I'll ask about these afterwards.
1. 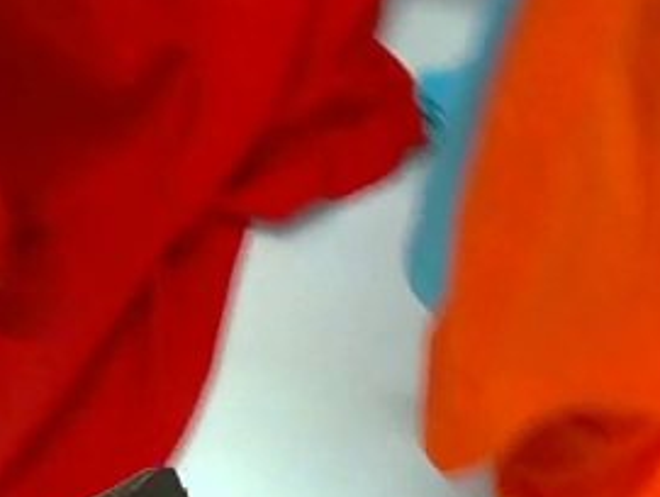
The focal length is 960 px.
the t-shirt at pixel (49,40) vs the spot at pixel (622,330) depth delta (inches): 9.1
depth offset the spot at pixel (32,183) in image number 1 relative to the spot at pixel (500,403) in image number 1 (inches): 10.8
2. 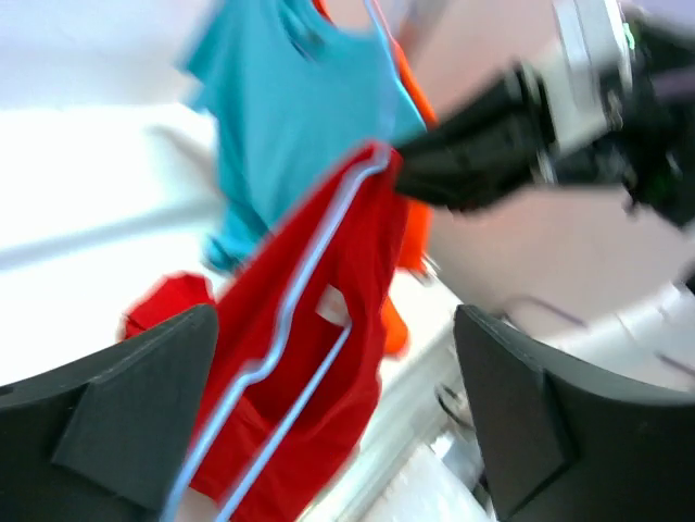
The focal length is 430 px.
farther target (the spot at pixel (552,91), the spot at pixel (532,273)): spot at pixel (532,273)
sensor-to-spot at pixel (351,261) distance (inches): 11.7
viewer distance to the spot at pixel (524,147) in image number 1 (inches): 8.4
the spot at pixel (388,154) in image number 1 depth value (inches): 20.9
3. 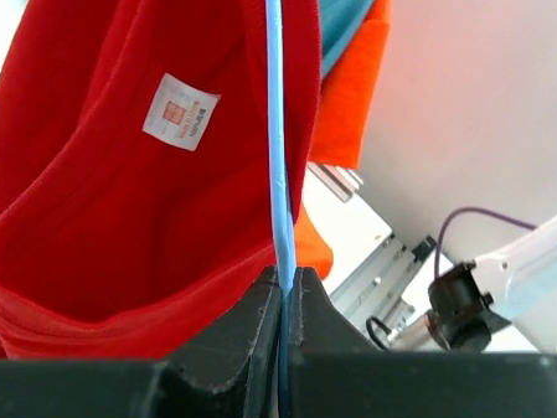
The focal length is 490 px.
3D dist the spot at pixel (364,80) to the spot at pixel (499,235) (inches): 19.2
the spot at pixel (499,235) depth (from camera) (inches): 31.6
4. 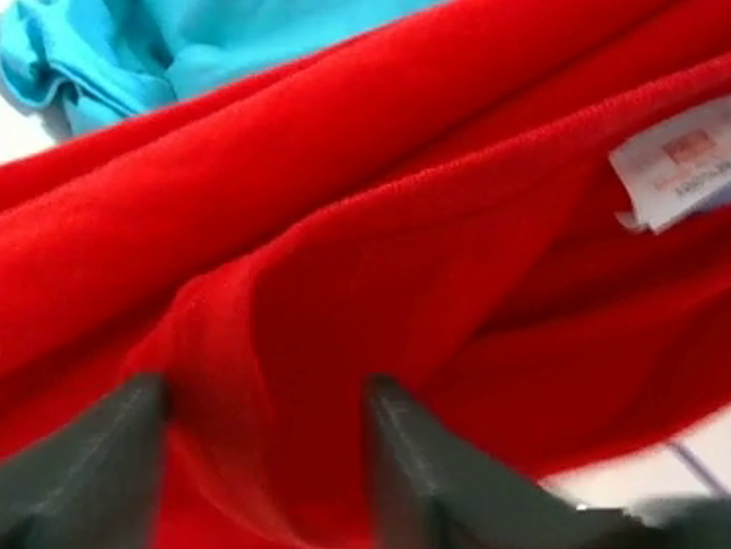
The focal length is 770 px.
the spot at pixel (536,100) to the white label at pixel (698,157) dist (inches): 1.4
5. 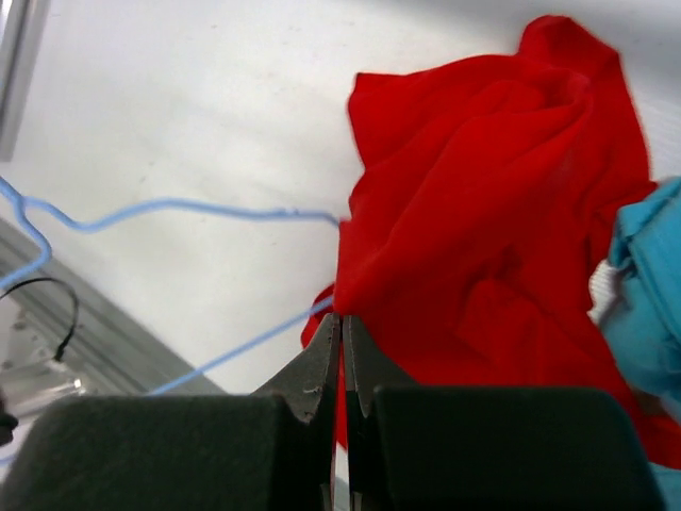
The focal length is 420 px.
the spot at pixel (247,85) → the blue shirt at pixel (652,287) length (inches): 14.5
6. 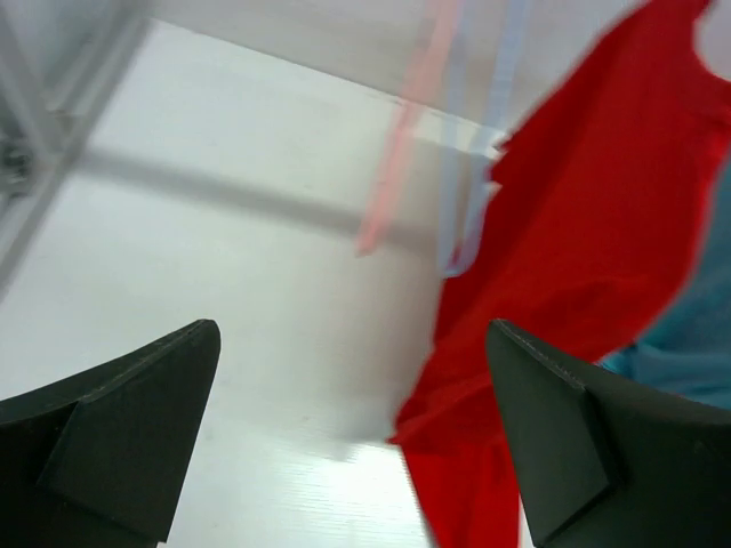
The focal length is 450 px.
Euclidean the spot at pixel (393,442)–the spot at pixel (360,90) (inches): 22.0
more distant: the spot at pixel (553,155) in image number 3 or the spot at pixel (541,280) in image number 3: spot at pixel (553,155) in image number 3
